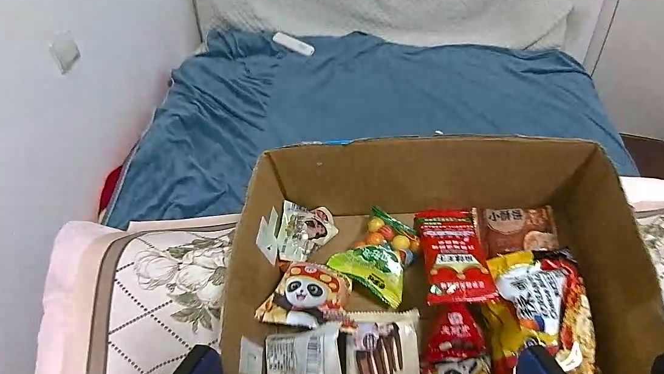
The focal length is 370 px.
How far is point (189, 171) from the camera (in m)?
0.873
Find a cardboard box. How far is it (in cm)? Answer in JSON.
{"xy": [400, 176], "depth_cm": 35.5}
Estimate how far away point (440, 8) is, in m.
1.169
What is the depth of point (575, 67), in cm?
114.7
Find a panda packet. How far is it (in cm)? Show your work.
Location: (308, 297)
Endpoints: (275, 290), (346, 301)
Size in the image = √((346 − 275)² + (301 − 290)²) = 72 px
True size ≈ 6.1 cm
Distance = focal length × true size ÷ size in the image = 370 × 6.1 ÷ 72 = 31.3 cm
